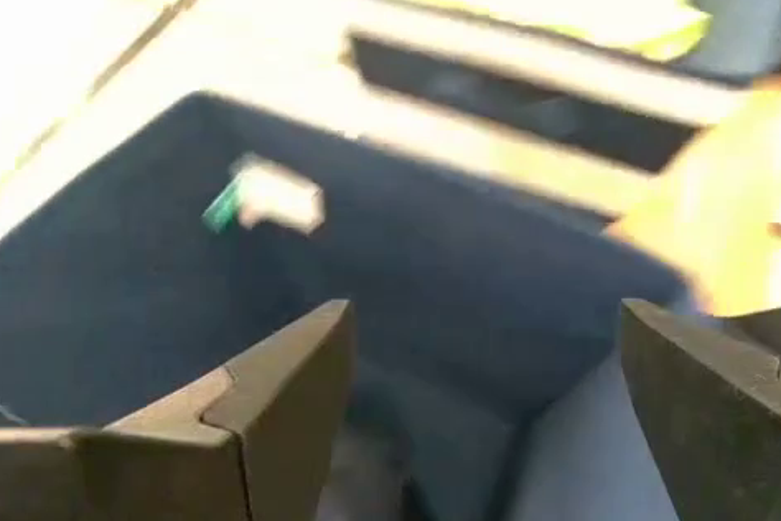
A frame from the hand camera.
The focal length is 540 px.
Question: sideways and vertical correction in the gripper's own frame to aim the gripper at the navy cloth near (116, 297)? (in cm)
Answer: 17.8 to the left; 6.8 down

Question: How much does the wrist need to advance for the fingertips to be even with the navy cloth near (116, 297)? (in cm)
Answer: 14.8

